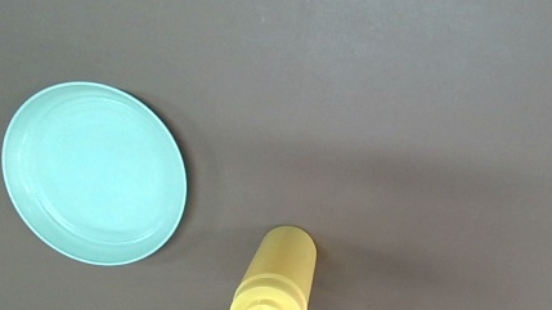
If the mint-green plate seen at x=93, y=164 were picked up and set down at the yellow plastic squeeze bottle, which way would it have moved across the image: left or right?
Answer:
Right
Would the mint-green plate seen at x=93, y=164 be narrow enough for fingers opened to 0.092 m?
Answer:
No
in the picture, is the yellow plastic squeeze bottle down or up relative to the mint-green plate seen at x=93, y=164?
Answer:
Down
